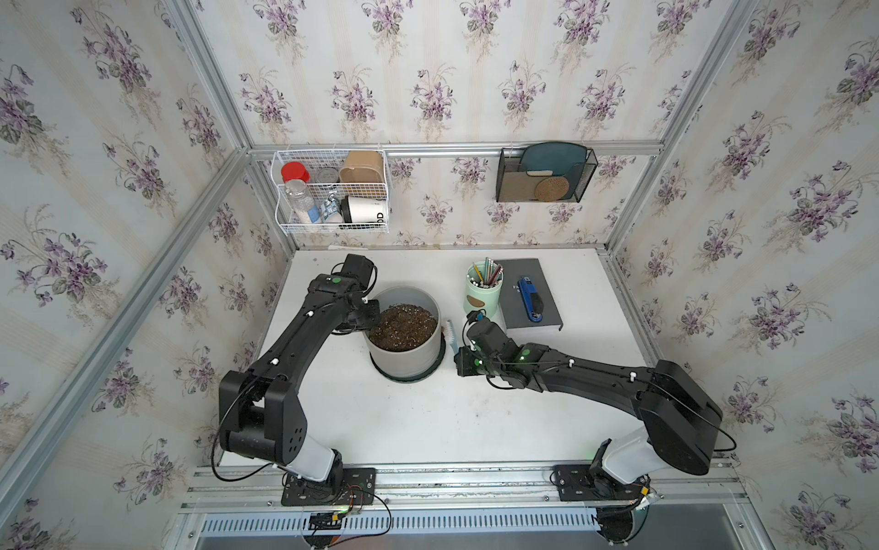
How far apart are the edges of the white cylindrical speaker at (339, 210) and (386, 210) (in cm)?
12.9
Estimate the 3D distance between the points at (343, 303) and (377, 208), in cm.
43.6
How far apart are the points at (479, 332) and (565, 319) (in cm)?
46.9
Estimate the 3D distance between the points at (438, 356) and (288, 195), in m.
0.577
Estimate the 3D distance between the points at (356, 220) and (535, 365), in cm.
62.0
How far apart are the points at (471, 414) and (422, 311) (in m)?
0.295
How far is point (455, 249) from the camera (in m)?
1.250
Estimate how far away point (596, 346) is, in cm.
97.7
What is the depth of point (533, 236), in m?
1.247
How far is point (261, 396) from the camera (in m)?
0.470
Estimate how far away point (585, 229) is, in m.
1.232
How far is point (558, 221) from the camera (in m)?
1.206
